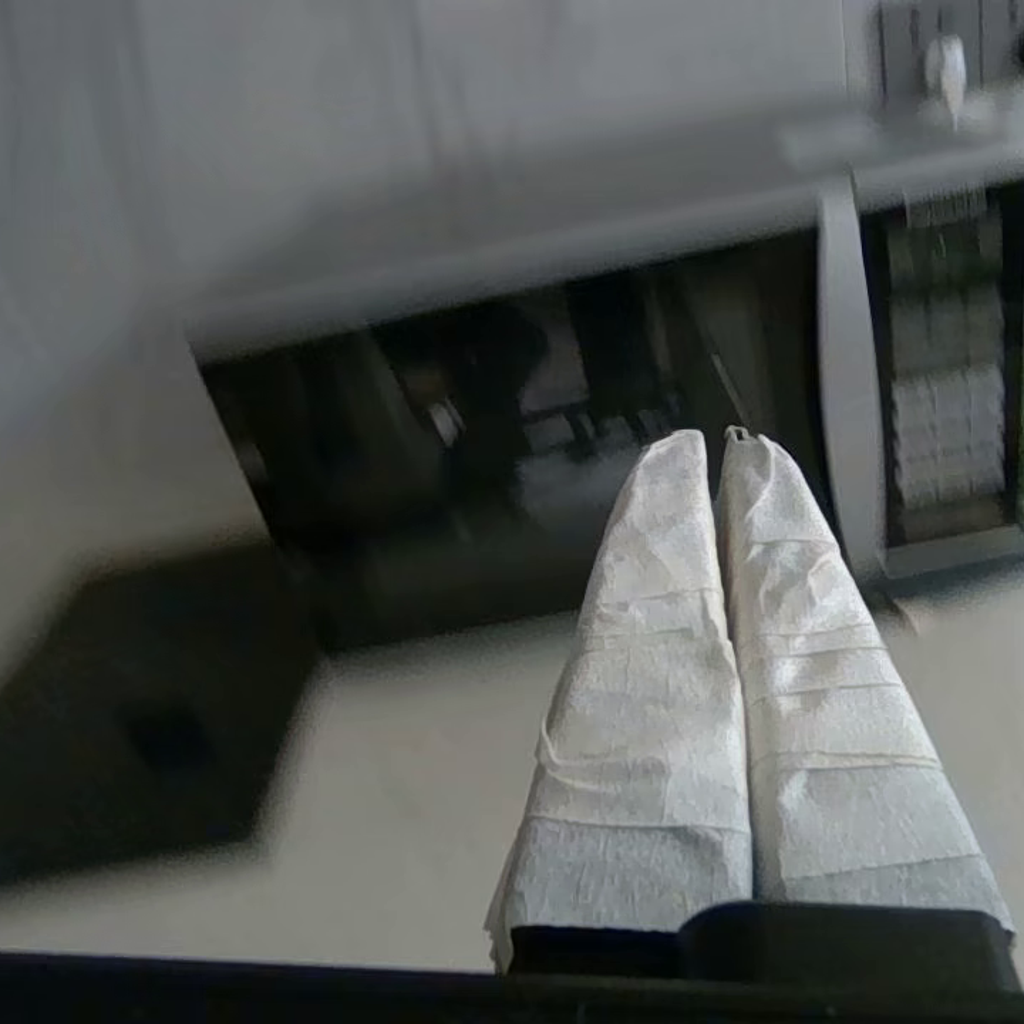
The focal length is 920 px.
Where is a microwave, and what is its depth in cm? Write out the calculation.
Position in the image: (745, 272)
Edge pixels: (220, 419), (1023, 327)
Size in pixels = sqrt((1023 - 220)^2 + (419 - 327)^2) = 808 px
True size ≈ 47.1 cm
Depth = focal length * true size / size in pixels = 920 * 47.1 / 808 = 53.6 cm
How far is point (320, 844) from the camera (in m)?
0.551
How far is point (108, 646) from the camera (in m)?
0.800
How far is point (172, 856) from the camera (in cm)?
56.6
